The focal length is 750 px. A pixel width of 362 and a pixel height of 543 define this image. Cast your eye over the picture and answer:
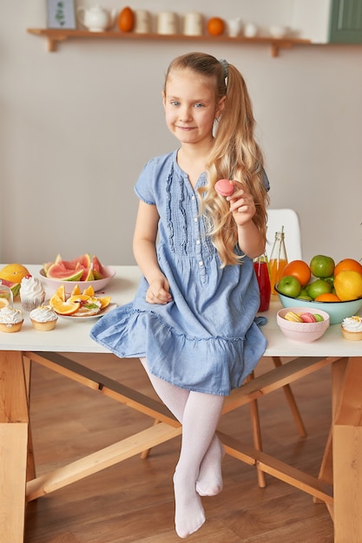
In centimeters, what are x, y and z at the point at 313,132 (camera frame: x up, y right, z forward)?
(94, 90, 507)

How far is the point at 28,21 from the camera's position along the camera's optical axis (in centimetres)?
451

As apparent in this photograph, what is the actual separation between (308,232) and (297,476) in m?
2.88

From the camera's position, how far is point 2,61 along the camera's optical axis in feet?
14.9

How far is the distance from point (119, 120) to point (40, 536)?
2899 mm

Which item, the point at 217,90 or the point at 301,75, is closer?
the point at 217,90

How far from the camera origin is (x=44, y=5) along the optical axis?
14.8 ft

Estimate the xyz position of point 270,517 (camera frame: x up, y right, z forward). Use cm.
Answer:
(-90, 33, 273)

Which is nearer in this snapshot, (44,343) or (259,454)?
(44,343)

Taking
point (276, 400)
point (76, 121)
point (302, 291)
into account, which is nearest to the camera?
point (302, 291)

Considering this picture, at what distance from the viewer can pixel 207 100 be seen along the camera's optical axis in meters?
2.16

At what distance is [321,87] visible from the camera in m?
5.01

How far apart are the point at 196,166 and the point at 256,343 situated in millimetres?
573

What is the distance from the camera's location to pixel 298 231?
330 cm

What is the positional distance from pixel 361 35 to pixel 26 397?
3573 mm

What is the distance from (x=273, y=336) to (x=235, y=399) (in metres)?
0.29

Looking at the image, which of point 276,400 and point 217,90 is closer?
point 217,90

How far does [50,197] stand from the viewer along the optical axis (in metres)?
4.81

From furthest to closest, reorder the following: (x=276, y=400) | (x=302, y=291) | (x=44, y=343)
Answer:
(x=276, y=400) → (x=302, y=291) → (x=44, y=343)

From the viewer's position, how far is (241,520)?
2.70 m

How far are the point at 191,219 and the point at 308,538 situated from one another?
121 centimetres

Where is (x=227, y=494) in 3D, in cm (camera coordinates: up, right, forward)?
(-86, 18, 288)

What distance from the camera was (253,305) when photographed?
228 cm
